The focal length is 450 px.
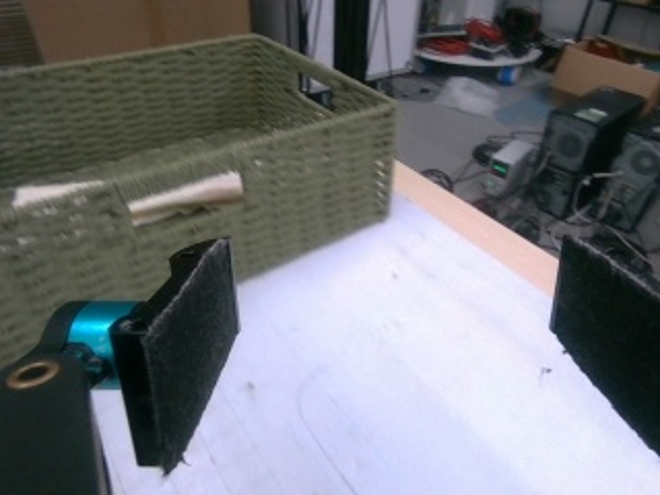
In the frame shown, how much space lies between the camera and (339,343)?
1.093 feet

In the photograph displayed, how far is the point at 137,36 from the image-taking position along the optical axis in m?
1.649

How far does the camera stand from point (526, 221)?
1.531 m

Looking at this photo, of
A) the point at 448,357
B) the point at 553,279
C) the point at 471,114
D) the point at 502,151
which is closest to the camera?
the point at 448,357

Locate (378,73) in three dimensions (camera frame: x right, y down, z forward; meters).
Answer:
(0.252, -0.901, 2.303)

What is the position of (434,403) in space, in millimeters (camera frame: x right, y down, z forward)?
(69, 104, 295)

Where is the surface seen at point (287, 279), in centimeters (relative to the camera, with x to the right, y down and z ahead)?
(-3.6, 2.7, 38.6)

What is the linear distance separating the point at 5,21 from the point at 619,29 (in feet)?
10.872

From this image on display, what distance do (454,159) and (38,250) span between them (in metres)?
1.839

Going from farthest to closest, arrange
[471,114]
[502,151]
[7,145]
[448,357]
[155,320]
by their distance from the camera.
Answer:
[471,114], [502,151], [7,145], [448,357], [155,320]

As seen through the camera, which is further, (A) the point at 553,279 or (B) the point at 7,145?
(B) the point at 7,145

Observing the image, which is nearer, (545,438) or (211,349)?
(211,349)

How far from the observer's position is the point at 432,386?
30.5cm

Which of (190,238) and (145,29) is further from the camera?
(145,29)

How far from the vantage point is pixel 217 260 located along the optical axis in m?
0.095

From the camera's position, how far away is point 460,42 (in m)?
2.638

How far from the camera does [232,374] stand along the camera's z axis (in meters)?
0.312

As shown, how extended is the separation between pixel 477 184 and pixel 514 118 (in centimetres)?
79.9

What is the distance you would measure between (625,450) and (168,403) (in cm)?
30.6

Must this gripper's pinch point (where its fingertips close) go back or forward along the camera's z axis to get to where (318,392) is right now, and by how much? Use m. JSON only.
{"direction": "forward", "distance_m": 0.189}

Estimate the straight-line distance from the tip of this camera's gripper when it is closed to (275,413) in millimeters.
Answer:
209

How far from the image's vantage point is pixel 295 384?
306 millimetres

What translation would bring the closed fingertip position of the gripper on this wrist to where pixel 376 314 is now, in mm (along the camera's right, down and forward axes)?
(24, 47, 243)

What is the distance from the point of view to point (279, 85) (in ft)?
1.743

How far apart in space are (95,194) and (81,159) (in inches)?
10.28

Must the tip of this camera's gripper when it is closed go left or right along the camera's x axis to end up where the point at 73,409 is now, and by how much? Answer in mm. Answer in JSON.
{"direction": "left", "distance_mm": 44}

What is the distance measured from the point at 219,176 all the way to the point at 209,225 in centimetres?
4.0
